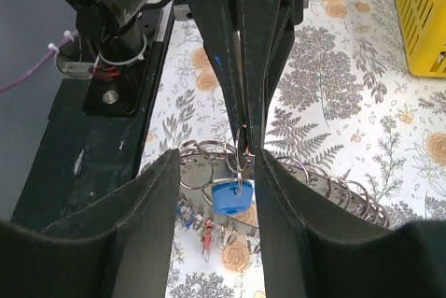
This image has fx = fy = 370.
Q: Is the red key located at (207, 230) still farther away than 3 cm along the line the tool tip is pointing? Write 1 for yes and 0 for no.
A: 1
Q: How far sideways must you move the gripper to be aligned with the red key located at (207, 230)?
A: Left by 0.4 in
